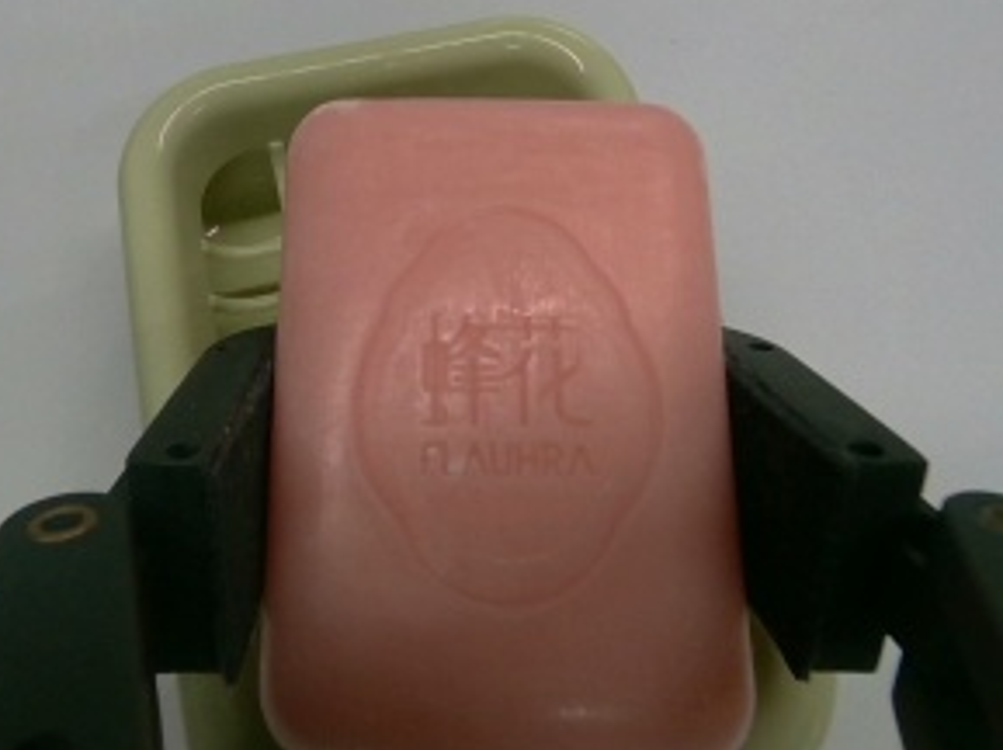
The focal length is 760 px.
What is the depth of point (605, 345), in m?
0.074
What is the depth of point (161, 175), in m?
0.119
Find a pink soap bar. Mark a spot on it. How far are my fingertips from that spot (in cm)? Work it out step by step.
Where the fingertips would meet: at (470, 387), depth ≈ 11.4 cm
Pink soap bar: at (504, 592), depth ≈ 7.0 cm
Forward = object depth − fingertip depth = 7.0 − 11.4 = -4.4 cm
Right of the fingertips ≈ 0.0 cm
Down from the fingertips ≈ 1.6 cm
Total distance = √(forward² + right² + down²) = √((-4.4)² + 0.0² + 1.6²) = 4.7 cm
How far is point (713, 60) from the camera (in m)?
0.162
